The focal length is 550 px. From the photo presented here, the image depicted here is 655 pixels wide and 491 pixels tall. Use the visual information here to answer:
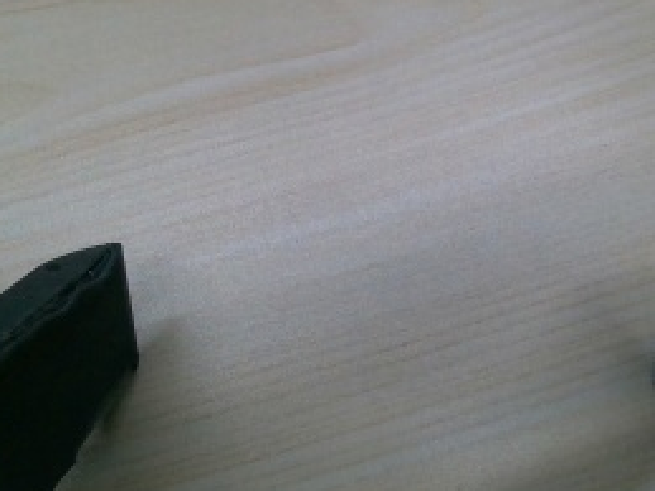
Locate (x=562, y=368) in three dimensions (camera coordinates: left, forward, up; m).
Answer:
(-0.042, 0.096, -0.022)

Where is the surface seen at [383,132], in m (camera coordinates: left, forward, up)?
(-0.012, 0.119, 0.024)

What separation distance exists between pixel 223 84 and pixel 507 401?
0.090 meters

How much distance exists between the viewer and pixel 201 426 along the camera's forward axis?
95mm

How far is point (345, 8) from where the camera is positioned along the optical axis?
0.136 metres

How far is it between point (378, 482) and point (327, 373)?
20 mm

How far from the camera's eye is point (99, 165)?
4.67 inches

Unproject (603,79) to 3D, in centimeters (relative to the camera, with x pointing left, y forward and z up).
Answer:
(-6.3, 12.3, 3.8)

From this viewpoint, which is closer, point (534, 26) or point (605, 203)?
point (605, 203)

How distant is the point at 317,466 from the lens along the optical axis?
91 mm

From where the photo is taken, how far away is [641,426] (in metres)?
0.091

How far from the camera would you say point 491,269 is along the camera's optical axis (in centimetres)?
10.4

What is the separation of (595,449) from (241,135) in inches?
3.58

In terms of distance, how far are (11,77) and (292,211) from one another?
0.077m

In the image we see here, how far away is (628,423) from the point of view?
9.1cm

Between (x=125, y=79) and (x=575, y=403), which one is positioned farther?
(x=125, y=79)

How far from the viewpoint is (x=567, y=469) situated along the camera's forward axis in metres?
0.089

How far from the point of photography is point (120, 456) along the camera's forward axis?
0.093 metres

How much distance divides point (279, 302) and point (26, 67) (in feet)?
0.284

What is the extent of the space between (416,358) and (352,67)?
69 millimetres

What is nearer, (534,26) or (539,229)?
(539,229)
